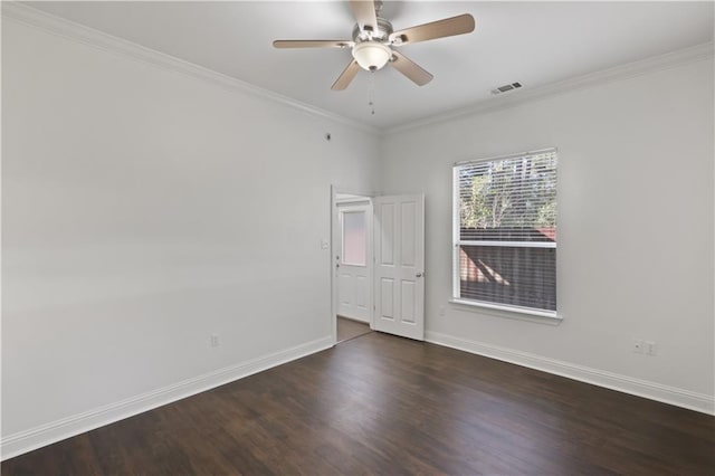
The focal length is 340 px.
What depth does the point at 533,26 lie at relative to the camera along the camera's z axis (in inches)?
101

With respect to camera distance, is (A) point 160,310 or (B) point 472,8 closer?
(B) point 472,8

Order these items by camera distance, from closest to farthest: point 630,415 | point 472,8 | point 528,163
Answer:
1. point 472,8
2. point 630,415
3. point 528,163

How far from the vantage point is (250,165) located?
3689 mm

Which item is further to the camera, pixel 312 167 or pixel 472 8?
pixel 312 167

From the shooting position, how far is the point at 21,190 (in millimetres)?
2373

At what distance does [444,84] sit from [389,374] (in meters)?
3.09

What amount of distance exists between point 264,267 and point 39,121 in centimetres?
217

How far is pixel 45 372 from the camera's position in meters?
2.46

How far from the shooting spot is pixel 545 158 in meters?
3.75

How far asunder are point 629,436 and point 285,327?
10.6 feet

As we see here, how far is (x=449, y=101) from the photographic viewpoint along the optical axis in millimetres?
4051

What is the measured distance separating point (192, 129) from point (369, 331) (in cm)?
360

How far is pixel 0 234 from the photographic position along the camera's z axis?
2.29 metres

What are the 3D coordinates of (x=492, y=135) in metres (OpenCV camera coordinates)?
(1.62, -1.23, 4.12)

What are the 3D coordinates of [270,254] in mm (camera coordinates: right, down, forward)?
(-978, 183, 3881)

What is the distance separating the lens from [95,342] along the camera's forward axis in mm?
2678

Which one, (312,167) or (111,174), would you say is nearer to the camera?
(111,174)

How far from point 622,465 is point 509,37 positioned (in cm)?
312

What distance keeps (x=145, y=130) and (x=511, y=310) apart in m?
4.12

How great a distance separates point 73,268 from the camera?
2.57 metres

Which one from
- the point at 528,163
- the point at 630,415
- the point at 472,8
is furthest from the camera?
the point at 528,163

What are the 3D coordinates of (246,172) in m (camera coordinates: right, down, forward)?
(-1.18, -0.69, 3.65)
